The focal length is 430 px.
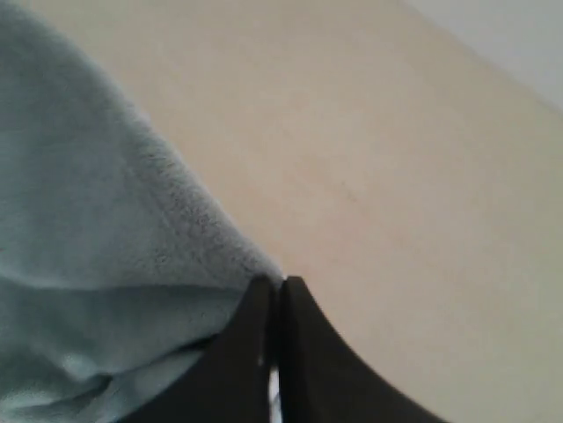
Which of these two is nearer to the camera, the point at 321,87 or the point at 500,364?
the point at 500,364

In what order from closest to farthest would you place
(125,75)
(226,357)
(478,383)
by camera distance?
1. (226,357)
2. (478,383)
3. (125,75)

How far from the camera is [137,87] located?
0.413 m

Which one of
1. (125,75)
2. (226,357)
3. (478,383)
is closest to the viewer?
(226,357)

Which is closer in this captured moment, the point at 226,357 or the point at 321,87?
the point at 226,357

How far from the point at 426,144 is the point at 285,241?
6.70 inches

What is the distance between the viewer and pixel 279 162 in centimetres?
40.1

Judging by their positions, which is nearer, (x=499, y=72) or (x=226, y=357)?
(x=226, y=357)

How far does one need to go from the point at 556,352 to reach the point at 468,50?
30.5 cm

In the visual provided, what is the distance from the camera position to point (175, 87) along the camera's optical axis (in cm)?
41.7

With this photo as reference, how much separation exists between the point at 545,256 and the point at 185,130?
1.139 feet

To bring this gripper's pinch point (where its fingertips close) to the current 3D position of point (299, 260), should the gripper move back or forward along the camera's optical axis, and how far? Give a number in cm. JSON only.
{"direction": "forward", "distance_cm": 25.3}

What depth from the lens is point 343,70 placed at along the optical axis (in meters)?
0.444

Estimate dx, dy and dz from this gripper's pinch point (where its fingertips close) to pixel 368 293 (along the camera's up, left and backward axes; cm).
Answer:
(-5.2, -7.5, -24.9)

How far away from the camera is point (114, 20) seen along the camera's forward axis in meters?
0.436

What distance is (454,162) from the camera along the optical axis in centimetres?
42.0

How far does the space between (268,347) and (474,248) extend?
1.171ft

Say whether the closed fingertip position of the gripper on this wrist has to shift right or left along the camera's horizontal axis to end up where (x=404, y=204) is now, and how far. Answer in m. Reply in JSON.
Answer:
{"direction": "right", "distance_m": 0.115}

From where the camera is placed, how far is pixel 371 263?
1.239ft

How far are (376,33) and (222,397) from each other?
46.1 cm

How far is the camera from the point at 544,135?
1.449 feet

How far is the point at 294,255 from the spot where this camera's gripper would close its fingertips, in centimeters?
25.6

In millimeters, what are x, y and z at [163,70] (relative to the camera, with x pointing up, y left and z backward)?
(120, 113, -422)

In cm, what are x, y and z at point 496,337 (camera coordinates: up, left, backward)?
(-11.9, -18.0, -36.5)

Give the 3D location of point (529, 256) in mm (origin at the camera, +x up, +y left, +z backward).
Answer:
(-55, -224, -393)

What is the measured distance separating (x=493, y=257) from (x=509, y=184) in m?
0.077

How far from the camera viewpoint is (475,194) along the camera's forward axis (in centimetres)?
41.1
